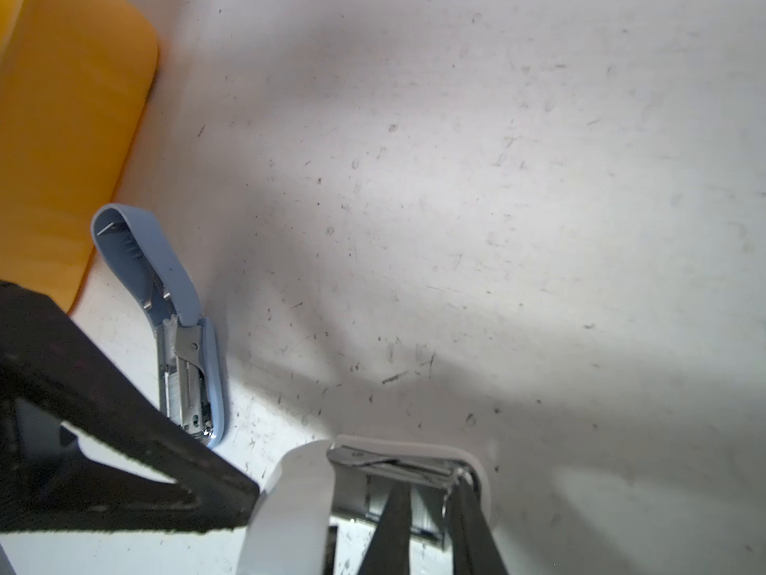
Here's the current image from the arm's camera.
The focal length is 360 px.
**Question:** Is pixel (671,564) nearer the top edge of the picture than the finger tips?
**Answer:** nope

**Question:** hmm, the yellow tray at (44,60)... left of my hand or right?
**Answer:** left

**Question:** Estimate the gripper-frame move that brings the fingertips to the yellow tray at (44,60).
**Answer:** left: 8.0 in, up: 4.2 in, forward: 6.5 in

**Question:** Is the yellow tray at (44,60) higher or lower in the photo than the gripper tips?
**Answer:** higher

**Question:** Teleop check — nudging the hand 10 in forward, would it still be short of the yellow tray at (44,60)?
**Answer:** nope

